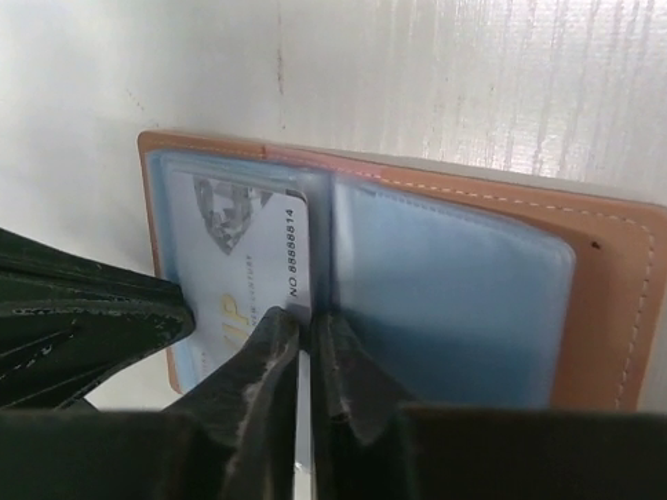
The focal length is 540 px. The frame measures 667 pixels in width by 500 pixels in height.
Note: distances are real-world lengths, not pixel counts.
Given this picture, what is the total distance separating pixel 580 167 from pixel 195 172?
100 mm

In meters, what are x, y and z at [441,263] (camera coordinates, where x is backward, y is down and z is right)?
(-0.111, 0.003, 0.022)

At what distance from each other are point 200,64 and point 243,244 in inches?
2.13

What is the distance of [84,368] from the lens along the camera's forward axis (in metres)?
0.160

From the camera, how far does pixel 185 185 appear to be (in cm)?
15.7

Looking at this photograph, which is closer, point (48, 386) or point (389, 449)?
point (389, 449)

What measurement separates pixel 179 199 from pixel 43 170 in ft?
0.391

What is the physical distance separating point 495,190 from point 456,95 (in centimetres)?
2.1

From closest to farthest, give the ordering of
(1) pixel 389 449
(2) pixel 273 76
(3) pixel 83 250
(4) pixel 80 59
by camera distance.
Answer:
(1) pixel 389 449
(2) pixel 273 76
(4) pixel 80 59
(3) pixel 83 250

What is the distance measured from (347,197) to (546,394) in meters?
0.058

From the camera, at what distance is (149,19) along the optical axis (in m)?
0.163

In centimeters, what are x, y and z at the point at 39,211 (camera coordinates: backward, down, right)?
(-25.7, -1.9, -14.2)

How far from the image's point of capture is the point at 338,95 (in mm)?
127

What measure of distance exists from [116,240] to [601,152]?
0.179 meters

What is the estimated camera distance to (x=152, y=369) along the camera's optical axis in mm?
226

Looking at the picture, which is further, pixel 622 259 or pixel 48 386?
pixel 48 386

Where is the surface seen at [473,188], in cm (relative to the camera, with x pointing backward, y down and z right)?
(-11.0, -1.2, 2.8)

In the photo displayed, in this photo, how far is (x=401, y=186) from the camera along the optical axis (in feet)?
0.391

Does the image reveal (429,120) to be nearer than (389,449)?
No

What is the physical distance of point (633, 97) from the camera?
0.090 metres

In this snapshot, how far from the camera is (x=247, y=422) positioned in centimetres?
7.2

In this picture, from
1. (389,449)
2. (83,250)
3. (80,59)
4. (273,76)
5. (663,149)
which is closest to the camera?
(389,449)

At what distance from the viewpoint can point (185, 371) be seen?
0.191 meters
